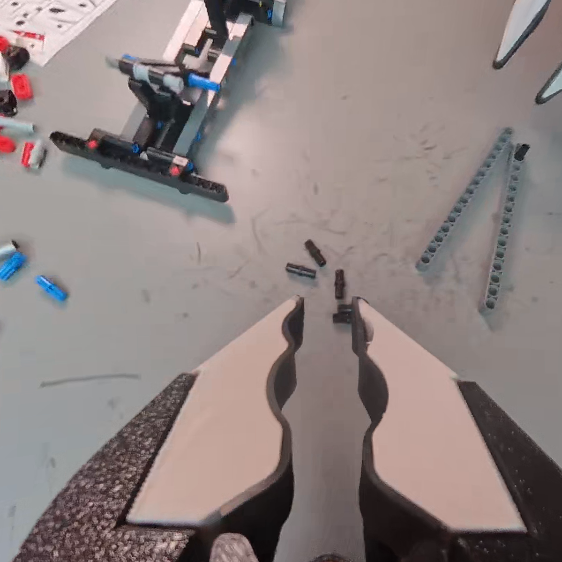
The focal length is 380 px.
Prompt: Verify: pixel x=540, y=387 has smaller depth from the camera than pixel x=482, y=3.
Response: yes

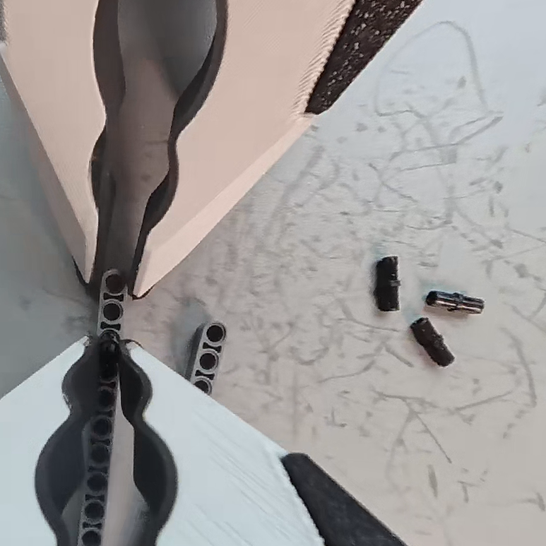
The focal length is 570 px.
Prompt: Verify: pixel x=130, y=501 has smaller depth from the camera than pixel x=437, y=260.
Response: yes

